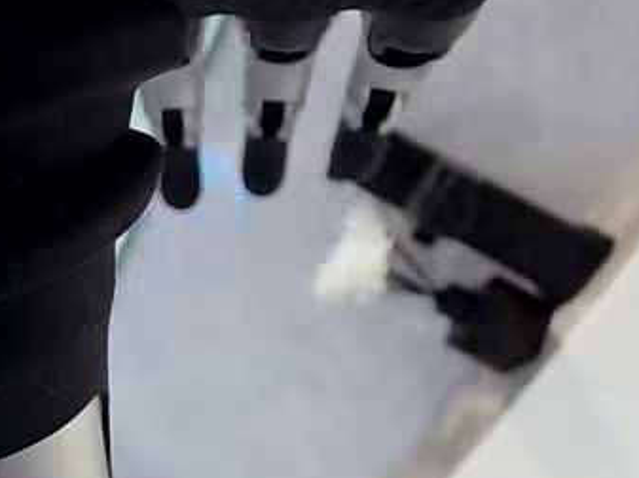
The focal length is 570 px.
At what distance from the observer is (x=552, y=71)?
0.412 meters

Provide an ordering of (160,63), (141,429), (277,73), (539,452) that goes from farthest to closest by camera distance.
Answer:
(141,429)
(539,452)
(277,73)
(160,63)

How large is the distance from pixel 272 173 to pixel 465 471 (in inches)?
10.27

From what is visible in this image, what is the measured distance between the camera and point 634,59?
1.334ft

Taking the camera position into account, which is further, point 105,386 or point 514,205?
point 514,205

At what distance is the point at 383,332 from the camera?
454mm

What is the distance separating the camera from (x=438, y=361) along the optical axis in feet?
1.491

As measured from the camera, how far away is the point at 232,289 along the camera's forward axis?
18.10 inches

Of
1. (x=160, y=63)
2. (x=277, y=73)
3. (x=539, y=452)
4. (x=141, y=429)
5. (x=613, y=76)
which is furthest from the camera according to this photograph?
(x=141, y=429)

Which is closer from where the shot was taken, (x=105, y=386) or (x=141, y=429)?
(x=105, y=386)

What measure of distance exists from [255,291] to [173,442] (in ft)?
0.538

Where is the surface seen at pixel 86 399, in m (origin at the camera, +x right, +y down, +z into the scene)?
(-0.030, 0.021, 0.070)

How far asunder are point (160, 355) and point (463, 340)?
0.247 metres

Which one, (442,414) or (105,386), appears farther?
(442,414)

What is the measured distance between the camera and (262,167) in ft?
0.587

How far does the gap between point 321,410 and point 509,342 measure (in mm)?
173

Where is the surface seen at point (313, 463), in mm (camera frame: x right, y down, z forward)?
(-5, 189, 482)

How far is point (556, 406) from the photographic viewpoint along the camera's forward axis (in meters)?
0.343

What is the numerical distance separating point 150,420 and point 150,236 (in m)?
0.169

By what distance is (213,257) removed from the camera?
456 mm

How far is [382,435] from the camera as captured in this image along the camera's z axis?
471 mm

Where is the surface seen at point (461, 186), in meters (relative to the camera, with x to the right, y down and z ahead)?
(0.092, -0.034, 0.401)

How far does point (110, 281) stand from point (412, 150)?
35.9 centimetres
